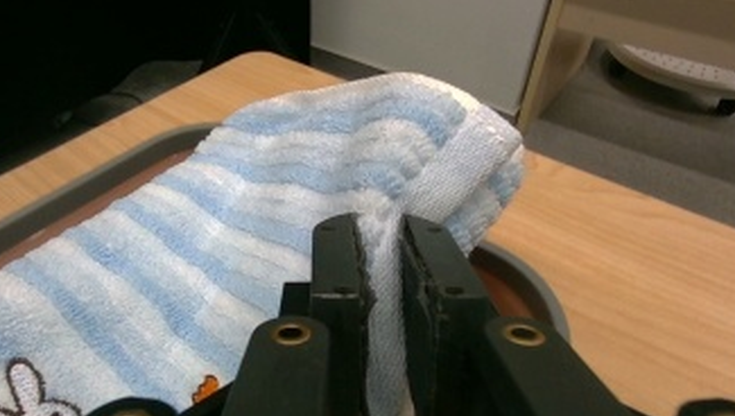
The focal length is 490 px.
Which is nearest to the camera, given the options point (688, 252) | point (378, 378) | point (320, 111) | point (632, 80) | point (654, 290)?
point (378, 378)

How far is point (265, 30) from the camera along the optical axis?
4.224ft

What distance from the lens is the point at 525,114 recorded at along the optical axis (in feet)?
4.505

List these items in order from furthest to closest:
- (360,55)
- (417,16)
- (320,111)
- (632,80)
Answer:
(632,80), (360,55), (417,16), (320,111)

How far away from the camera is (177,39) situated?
5.112 ft

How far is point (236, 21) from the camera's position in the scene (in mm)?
1322

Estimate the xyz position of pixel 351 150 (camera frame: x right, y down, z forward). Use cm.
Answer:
(-0.5, -1.7, 14.6)

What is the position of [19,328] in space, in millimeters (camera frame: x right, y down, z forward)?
(-75, 26, 100)

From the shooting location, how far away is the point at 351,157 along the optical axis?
0.465 feet

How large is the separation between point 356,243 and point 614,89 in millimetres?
1761

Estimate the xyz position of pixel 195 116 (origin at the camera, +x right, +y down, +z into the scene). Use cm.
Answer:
(-14.1, -7.5, 39.6)

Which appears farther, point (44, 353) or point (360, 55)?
point (360, 55)

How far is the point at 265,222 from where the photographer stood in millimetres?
146

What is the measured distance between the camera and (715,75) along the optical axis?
1.497 metres

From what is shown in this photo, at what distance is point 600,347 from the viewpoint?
0.834 ft

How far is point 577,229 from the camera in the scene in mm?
318

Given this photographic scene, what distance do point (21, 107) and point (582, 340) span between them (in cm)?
147.8

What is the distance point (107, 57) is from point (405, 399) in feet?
5.179

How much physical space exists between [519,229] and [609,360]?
9.5 centimetres

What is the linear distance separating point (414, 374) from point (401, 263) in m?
0.024

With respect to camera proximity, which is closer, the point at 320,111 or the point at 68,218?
the point at 320,111

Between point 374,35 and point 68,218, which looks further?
point 374,35

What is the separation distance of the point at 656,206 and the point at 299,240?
294mm
